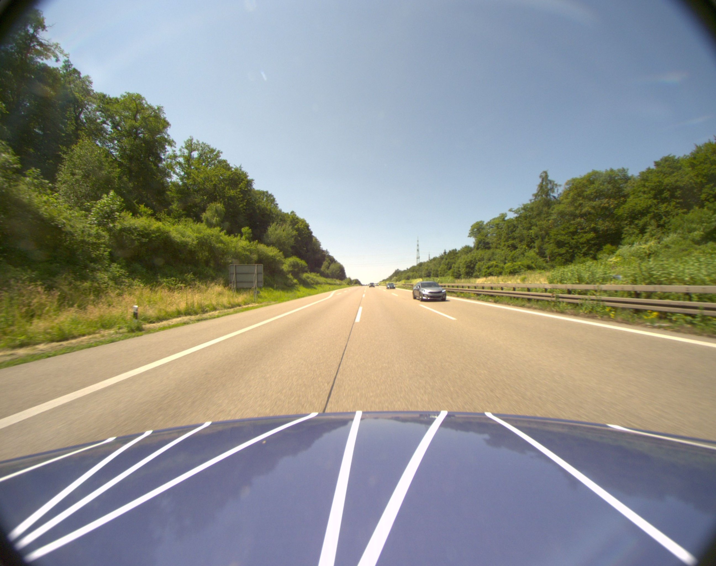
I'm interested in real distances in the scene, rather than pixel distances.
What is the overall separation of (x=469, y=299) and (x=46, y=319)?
72.3 ft

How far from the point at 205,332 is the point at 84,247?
39.2 ft

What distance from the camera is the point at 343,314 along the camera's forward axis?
13.2 metres

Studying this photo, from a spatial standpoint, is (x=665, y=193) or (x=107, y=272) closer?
(x=107, y=272)

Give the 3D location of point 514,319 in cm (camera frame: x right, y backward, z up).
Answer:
(609, -985, -132)

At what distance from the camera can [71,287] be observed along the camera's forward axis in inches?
438

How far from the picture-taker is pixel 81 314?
940 centimetres

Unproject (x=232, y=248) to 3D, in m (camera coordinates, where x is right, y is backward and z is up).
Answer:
(-14.68, -29.13, 4.36)

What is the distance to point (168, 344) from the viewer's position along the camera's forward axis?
7.55 meters

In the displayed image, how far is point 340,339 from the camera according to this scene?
296 inches

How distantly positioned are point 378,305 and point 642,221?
64.5 meters

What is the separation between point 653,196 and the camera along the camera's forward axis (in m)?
50.3

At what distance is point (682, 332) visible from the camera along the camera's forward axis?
6.45 meters

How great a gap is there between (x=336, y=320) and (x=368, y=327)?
2.30m

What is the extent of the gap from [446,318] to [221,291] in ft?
59.6

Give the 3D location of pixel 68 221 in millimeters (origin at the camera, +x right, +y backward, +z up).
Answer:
(-14619, -12620, 3233)

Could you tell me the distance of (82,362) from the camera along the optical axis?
5.99m

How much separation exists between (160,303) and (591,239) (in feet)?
291

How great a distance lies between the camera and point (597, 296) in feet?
30.7

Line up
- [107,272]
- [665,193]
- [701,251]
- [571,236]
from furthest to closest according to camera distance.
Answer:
1. [571,236]
2. [665,193]
3. [701,251]
4. [107,272]

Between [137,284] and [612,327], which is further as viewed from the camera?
[137,284]

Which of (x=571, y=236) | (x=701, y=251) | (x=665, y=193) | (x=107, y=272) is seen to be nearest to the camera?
(x=107, y=272)

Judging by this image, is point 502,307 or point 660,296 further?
point 502,307
